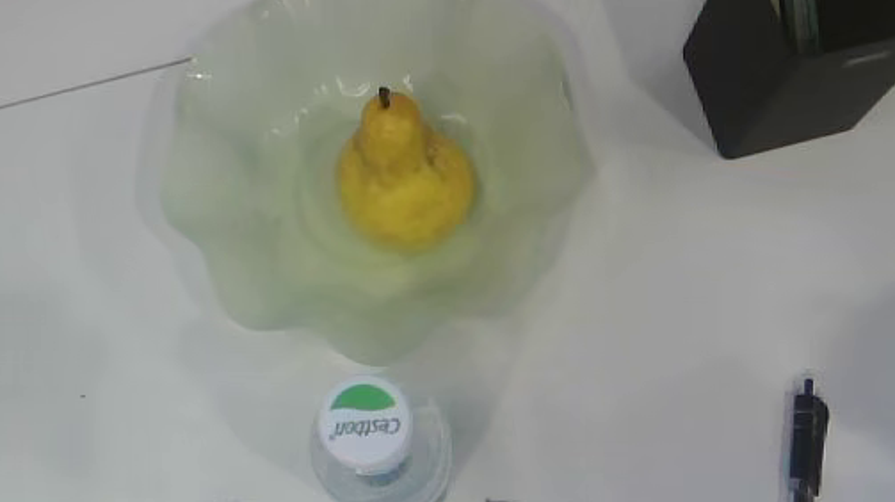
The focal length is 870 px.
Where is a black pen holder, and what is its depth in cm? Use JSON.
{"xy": [765, 95], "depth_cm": 42.2}
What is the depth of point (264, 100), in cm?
49.6
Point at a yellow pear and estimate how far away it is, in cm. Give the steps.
Pixel: (406, 184)
Opposite edges: (355, 134), (452, 231)
Size in pixels = √((452 − 355)² + (231 − 134)²) = 137 px
Real size ≈ 7.2 cm
Distance = focal length × real size / size in pixels = 870 × 7.2 / 137 = 45.7 cm
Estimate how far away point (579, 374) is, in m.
0.463
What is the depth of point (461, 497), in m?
0.454
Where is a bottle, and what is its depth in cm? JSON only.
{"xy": [379, 447], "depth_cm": 28.8}
